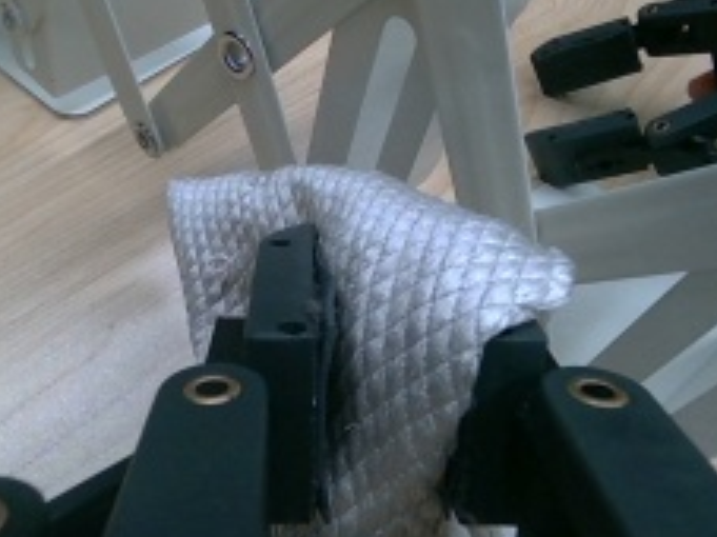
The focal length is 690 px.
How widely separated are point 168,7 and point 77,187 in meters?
0.09

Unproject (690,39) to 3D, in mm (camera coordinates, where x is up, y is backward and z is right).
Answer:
(88, -270, 126)

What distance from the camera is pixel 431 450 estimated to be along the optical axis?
0.274 feet

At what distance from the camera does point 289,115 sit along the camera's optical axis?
10.41 inches

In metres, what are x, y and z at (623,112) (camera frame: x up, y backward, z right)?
(0.056, -0.250, 0.093)

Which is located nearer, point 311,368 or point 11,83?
point 311,368

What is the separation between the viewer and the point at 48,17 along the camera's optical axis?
8.64 inches

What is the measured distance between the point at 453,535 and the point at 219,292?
5.9cm

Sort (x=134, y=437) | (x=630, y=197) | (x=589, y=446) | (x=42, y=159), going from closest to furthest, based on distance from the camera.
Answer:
(x=589, y=446) < (x=630, y=197) < (x=134, y=437) < (x=42, y=159)

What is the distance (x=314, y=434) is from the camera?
0.260 ft

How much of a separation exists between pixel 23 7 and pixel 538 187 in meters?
0.20

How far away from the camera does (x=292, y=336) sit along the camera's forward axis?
3.03 inches

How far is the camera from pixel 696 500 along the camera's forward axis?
0.194ft

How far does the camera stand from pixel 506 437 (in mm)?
81

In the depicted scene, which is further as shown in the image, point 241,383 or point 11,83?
point 11,83

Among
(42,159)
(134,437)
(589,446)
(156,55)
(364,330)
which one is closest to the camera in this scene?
(589,446)

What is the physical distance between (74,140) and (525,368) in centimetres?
20.3

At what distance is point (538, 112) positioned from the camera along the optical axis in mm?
300

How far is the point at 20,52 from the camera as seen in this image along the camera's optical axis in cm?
23.9

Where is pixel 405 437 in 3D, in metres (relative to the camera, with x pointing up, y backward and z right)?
(-0.020, -0.084, 0.005)

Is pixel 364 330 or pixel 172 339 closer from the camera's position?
pixel 364 330

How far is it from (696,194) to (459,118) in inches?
1.58
